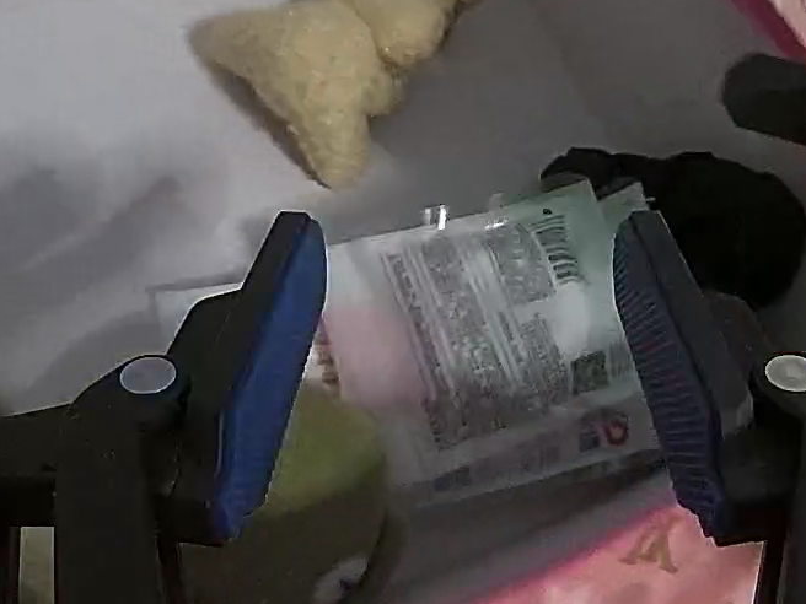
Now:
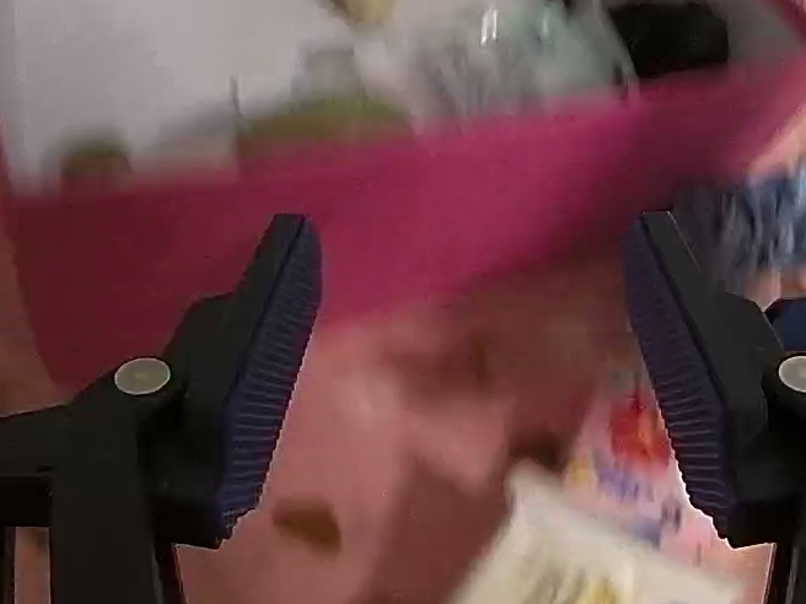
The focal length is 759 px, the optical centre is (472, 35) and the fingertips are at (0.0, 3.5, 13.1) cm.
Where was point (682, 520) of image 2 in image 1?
out of view
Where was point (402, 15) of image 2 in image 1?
[380, 168]
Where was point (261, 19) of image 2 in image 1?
[198, 172]
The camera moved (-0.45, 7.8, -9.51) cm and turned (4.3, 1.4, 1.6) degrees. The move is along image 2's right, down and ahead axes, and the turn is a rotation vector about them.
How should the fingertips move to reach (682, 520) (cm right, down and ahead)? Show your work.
Match in image 1: out of view, so can't triangulate
Depth by eye ~ 19.7 cm
Right of the camera ~ 6.6 cm
Down from the camera ~ 15.3 cm
From the fingertips = (right, down, depth) - fingertips = (6.6, 15.3, 19.7) - (0.0, 3.5, 13.1) = (6.6, 11.8, 6.6) cm
Would the fingertips close on that exact spot? no
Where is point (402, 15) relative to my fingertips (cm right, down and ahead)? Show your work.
Match in image 1: (380, 168)
Lens distortion: small
With the camera's turn undone = (380, 168) rotated by (-4.3, -1.4, -1.6) degrees = (364, 231)
Shift in y = 231 - 15 = 216 px
Pixels from centre = 231 - 35 = 196 px
Depth = (focal length * move down - pixels from centre * move ahead) / shift = (759 * 7.8 - 196 * (-9.51)) / 216 = (5920.2 - (-1863.96)) / 216 = 7784.16 / 216 = 36.0 cm
Right of the camera = (x - centre x) * depth / focal length = (402 - 472) * 36.0 / 759 = -3.3 cm
Down from the camera = (y - centre y) * depth / focal length = (15 - 35) * 36.0 / 759 = -0.9 cm
From the fingertips = (right, down, depth) - fingertips = (-3.3, -0.9, 36.0) - (0.0, 3.5, 13.1) = (-3.3, -4.4, 22.9) cm
Would the fingertips close on that exact spot? no
